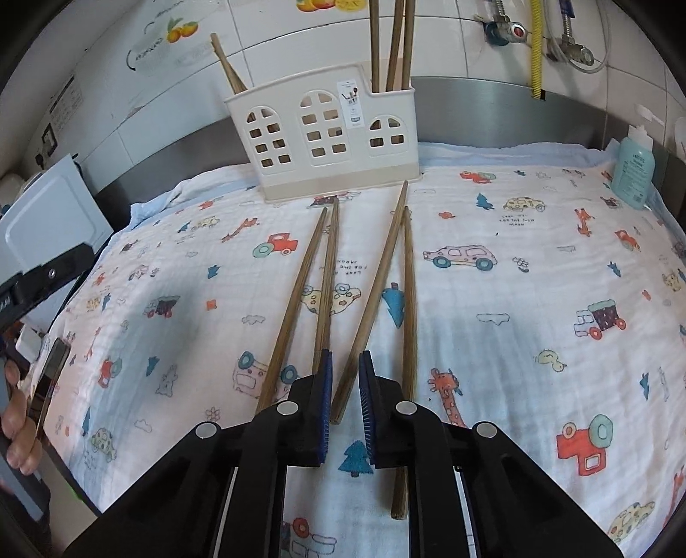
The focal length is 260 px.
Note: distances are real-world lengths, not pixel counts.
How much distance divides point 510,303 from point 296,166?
0.246m

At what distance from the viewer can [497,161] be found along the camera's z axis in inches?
11.14

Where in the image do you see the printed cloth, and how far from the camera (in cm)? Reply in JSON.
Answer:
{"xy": [515, 301], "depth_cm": 14.8}

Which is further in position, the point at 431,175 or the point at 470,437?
the point at 431,175

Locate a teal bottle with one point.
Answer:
(635, 172)

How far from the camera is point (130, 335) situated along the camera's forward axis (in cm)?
20.1

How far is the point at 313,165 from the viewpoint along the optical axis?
0.262 m

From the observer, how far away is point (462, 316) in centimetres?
15.1

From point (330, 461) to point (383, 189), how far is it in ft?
0.829

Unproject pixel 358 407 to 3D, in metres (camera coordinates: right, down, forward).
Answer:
(0.008, 0.060, 0.128)

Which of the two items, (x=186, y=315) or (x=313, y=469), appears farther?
(x=186, y=315)

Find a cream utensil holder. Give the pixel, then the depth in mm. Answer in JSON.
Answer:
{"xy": [326, 142], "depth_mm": 240}

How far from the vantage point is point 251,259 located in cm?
23.2

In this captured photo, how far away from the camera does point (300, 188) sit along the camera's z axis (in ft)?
0.934

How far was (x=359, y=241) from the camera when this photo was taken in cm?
21.5

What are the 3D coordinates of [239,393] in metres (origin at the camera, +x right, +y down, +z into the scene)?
(-0.063, 0.062, 0.145)

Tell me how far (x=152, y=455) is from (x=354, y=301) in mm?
183

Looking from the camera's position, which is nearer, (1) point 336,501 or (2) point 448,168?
(1) point 336,501

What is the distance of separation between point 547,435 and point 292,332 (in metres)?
0.166

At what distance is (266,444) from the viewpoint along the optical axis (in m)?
0.062
